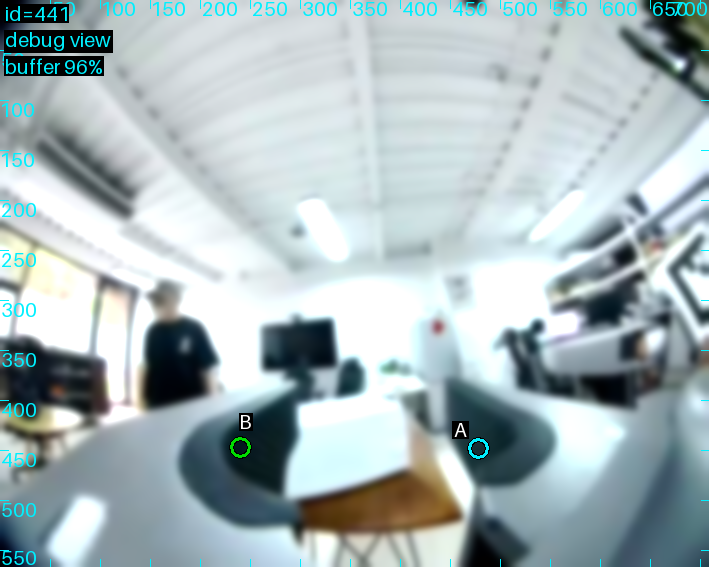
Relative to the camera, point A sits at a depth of 4.1 centimetres.
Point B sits 3.9 centimetres from the camera.
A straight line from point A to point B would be 6.6 centimetres long.
